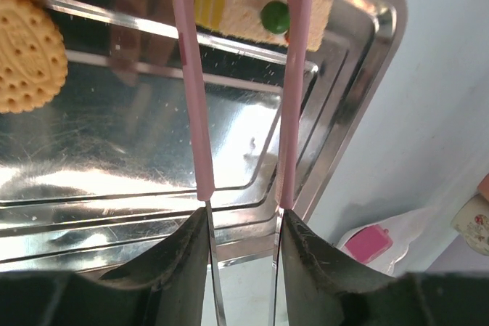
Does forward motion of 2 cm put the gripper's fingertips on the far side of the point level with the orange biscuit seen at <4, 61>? Nope.
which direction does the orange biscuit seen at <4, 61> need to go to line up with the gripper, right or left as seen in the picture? Right.
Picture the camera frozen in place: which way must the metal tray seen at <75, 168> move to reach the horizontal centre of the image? Right.
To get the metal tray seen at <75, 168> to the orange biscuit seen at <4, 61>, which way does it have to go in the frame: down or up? Up.
